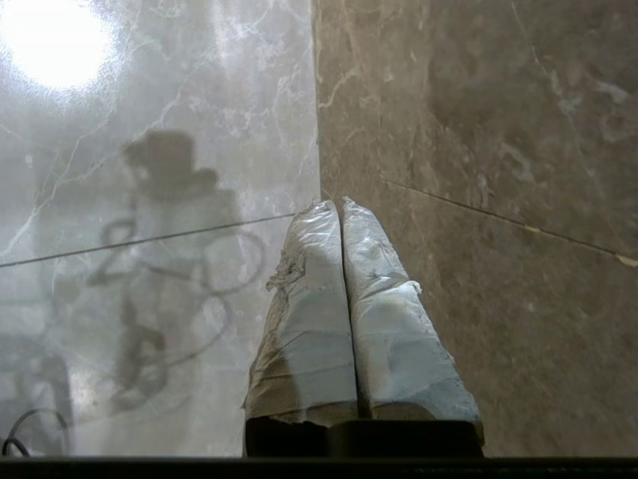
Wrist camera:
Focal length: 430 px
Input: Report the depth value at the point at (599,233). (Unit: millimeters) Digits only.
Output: 264
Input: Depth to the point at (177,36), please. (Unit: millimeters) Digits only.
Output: 475
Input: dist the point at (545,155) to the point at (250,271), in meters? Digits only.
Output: 0.411
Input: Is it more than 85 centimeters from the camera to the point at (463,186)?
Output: no
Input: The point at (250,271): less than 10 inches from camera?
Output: no
